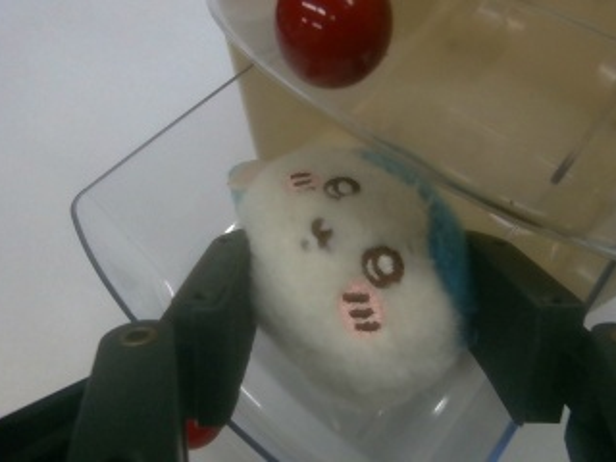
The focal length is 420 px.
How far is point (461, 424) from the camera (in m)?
0.162
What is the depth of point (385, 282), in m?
0.072
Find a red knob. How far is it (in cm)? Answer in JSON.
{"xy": [333, 35], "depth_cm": 5.7}
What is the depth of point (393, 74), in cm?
21.5
